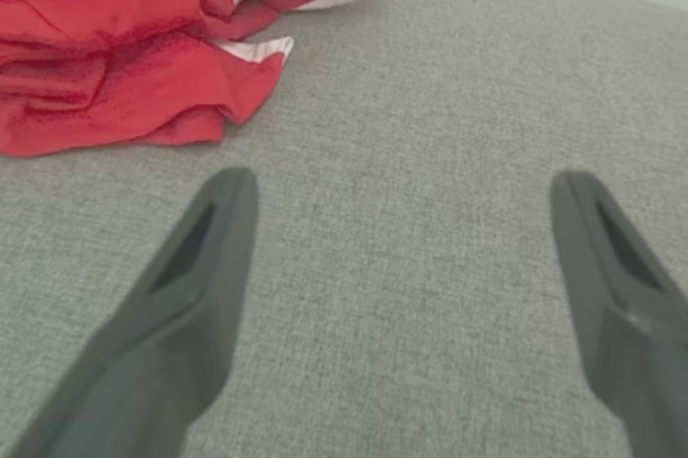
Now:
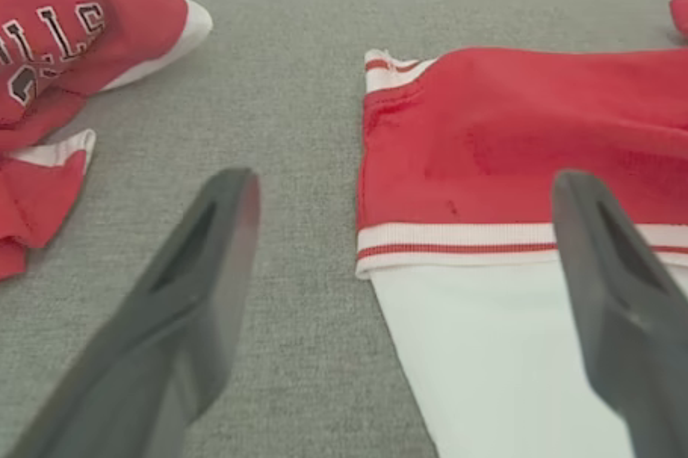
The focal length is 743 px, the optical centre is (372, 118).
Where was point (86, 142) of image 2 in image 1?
[285, 47]
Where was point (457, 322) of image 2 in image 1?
hidden
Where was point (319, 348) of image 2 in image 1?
[469, 269]
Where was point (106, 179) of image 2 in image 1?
[293, 84]
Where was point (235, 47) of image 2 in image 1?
[410, 2]
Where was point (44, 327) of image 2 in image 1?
hidden
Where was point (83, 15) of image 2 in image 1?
out of view
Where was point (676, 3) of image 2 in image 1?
out of view
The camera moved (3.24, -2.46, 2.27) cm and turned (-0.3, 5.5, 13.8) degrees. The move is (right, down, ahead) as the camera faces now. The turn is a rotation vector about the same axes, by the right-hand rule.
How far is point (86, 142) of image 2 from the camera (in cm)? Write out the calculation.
Match in image 1: (285, 47)
Lens distortion: small
Without the rotation = (285, 47) rotated by (0.3, -5.5, -13.8) degrees = (197, 74)
Parallax in x = 197 − 86 = 111 px
Pixels from centre = 197 − 372 = -175 px
Depth = (focal length × move right − pixels from centre × move ahead) ÷ parallax = (743 × 3.24 − (-175) × 2.27) ÷ 111 = (2407.32 − (-397.25)) ÷ 111 = 2804.57 ÷ 111 = 25.3 cm
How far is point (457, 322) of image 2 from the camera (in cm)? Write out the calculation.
Match in image 1: hidden, so can't triangulate
Depth by eye ≈ 20.9 cm
